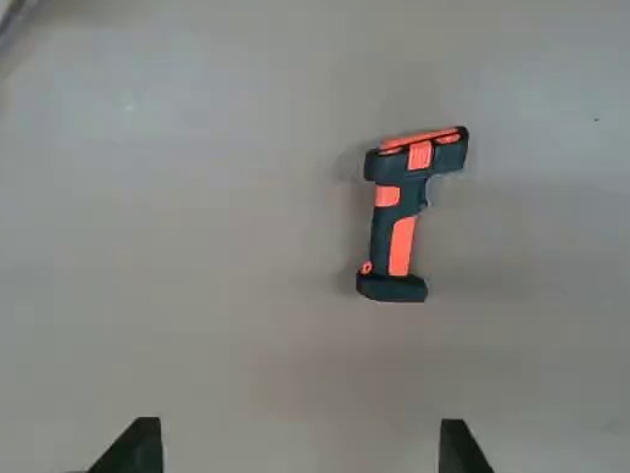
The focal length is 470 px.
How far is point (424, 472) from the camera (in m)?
0.61
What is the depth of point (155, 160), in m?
0.49
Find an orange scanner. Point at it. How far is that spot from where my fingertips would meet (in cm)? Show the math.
Where the fingertips would meet: at (303, 426), depth ~ 15.6 cm
Orange scanner: at (407, 212), depth ~ 49.0 cm
Ahead = object depth - fingertip depth = 49.0 - 15.6 = 33.4 cm
Right of the fingertips ~ 9.0 cm
Down from the fingertips ~ -11.3 cm
Total distance = sqrt(ahead**2 + right**2 + down**2) = sqrt(33.4**2 + 9.0**2 + (-11.3)**2) = 36.4 cm
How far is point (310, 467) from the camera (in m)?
0.60
